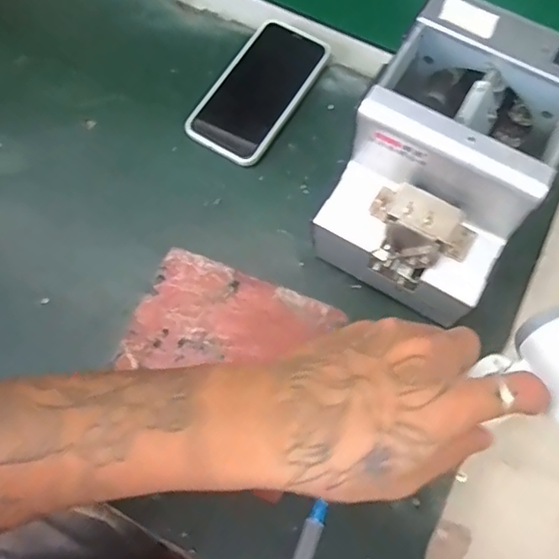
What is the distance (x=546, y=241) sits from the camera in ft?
1.417

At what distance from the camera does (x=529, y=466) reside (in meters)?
0.387

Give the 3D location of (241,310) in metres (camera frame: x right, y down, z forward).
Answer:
(-0.026, 0.021, 0.397)

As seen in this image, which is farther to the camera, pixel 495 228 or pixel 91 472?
pixel 495 228

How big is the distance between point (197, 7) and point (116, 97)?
123 millimetres

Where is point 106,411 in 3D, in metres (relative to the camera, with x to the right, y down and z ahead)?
(-0.081, 0.061, 0.275)

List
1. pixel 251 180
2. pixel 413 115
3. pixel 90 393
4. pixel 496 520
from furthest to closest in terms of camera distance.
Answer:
pixel 251 180, pixel 496 520, pixel 413 115, pixel 90 393

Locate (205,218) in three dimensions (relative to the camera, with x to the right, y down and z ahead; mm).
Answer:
(-63, -55, 471)

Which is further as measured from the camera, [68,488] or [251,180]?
[251,180]

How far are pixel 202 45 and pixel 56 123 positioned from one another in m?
0.154

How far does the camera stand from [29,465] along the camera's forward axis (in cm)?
27.3

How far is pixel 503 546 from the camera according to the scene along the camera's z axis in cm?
37.8

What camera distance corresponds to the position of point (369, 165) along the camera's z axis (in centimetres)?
37.8

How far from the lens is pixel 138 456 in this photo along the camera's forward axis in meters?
0.265

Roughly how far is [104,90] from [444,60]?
31.4cm

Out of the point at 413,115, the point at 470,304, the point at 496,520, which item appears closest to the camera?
the point at 413,115

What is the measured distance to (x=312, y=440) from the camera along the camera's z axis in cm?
25.6

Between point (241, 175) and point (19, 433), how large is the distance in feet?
0.866

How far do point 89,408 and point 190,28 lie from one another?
390 mm

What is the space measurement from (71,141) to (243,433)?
35.2 cm

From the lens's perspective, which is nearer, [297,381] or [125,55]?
[297,381]

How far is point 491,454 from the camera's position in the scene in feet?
1.292

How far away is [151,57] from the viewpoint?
51.2cm
